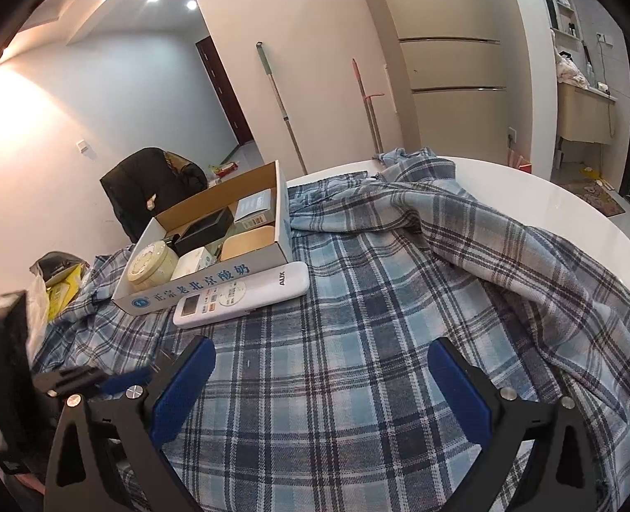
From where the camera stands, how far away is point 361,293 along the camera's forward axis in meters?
0.198

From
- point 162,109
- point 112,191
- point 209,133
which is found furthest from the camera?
point 209,133

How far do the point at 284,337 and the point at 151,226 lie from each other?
0.321 m

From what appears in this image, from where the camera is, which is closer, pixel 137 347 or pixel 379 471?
pixel 379 471

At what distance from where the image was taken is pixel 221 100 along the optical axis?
347.4 cm

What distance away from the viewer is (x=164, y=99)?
2.200 m

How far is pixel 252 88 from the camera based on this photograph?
1.296m

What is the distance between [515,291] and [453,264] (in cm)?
6.2

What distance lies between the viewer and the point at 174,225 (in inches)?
15.13

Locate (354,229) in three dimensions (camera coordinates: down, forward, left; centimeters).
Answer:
(-2.6, 24.9, -3.9)

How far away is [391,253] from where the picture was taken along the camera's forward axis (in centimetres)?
21.6

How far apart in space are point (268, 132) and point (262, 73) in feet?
1.327

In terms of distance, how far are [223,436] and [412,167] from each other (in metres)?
0.309

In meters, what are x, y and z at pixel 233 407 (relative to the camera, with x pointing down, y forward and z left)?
(0.109, 0.154, 0.060)

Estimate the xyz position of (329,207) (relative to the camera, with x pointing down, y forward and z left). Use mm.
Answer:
(-53, 276, -15)

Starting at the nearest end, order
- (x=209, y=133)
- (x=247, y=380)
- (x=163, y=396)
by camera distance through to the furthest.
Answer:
(x=163, y=396), (x=247, y=380), (x=209, y=133)

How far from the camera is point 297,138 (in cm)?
151.5

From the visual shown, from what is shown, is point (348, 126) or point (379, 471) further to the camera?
point (348, 126)

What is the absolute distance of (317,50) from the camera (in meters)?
1.119

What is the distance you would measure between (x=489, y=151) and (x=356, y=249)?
1276mm

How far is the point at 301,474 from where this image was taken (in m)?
0.109

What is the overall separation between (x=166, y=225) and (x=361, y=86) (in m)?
1.184

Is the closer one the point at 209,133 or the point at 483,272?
the point at 483,272
